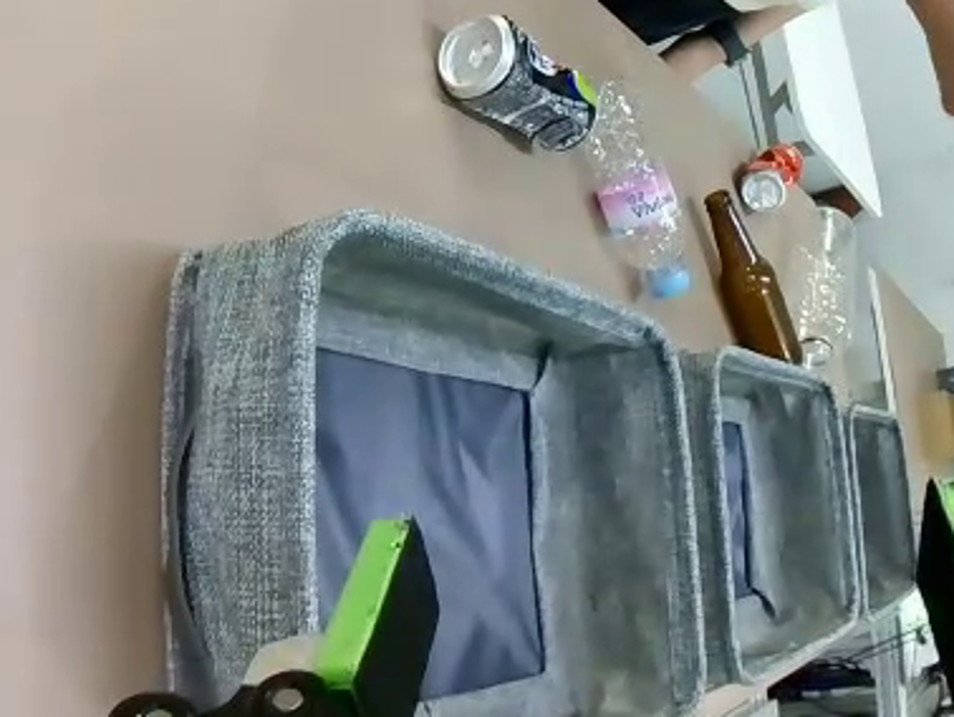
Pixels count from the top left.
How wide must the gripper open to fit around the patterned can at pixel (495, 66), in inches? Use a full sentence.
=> Side to side, the width of the patterned can at pixel (495, 66) is about 2.0 in.
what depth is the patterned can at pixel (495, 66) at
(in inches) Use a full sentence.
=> From where the picture was taken, the patterned can at pixel (495, 66) is about 19.6 in away.
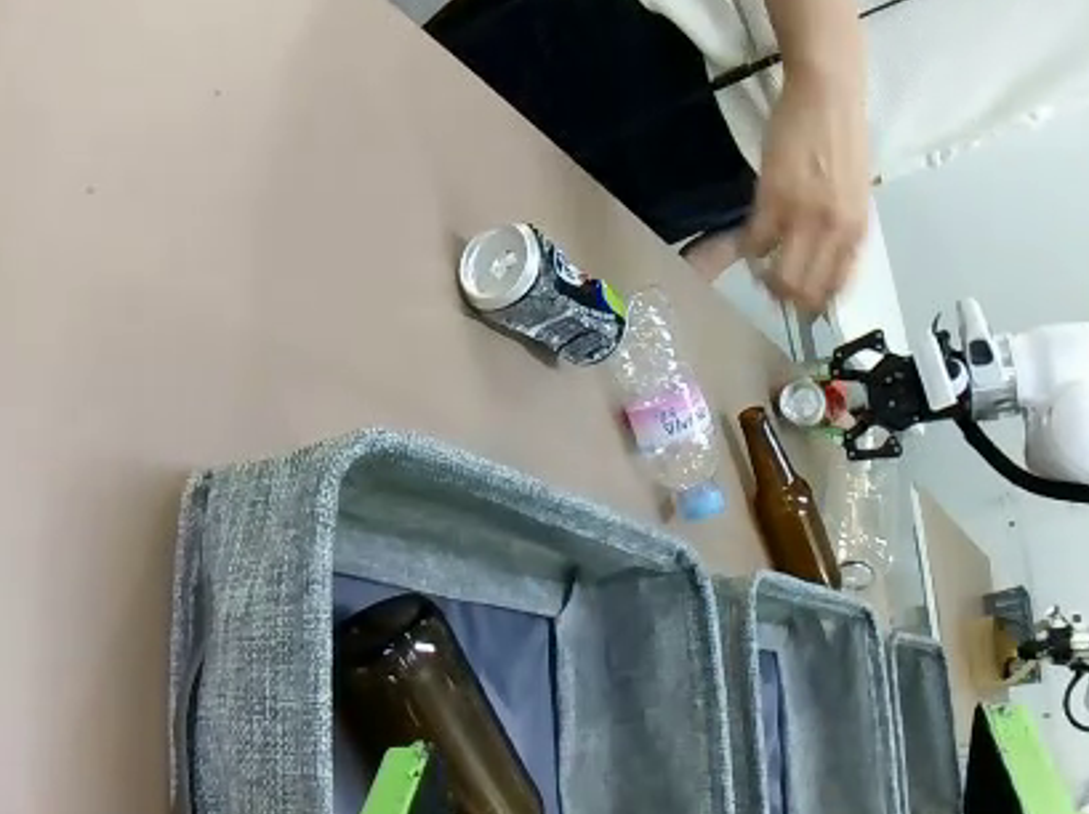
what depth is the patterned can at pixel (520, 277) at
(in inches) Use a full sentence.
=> From where the picture was taken, the patterned can at pixel (520, 277) is about 19.7 in away.
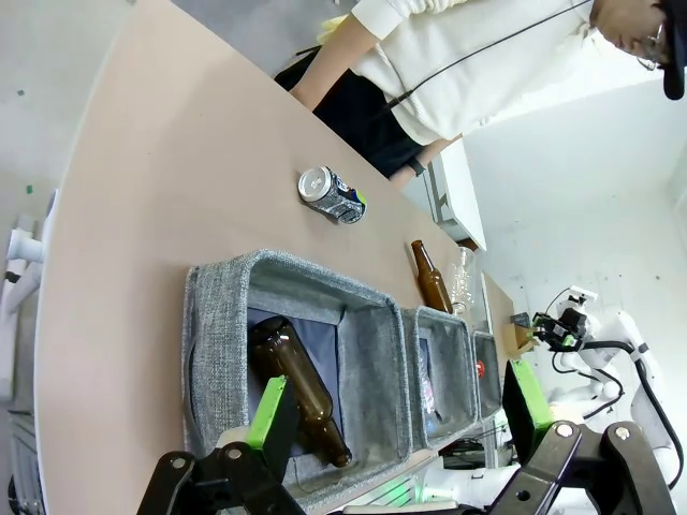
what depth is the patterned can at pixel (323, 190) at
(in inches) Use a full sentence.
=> From where the picture was taken, the patterned can at pixel (323, 190) is about 19.7 in away.
